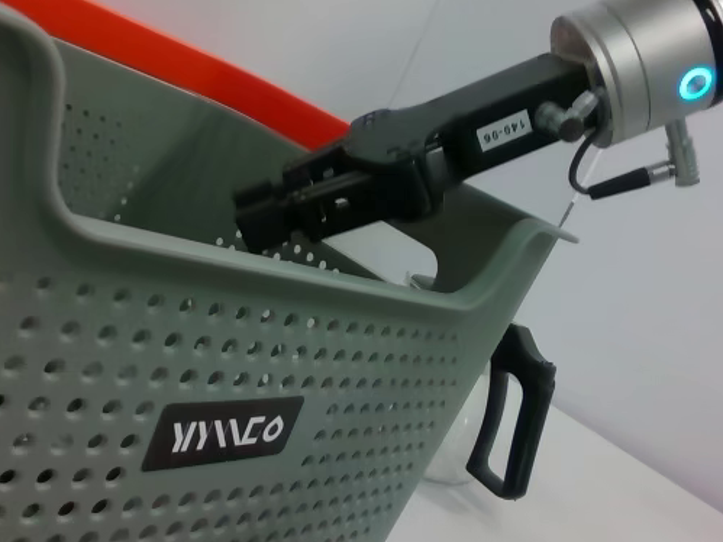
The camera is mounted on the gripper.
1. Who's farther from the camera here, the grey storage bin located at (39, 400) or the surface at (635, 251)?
The surface at (635, 251).
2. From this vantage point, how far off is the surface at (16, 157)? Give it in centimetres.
17.3cm.
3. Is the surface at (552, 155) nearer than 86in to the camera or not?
Yes.
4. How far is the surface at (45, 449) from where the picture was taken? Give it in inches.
8.4in.
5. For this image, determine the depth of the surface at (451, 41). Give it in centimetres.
68.8cm.
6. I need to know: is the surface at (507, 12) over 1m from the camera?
No.
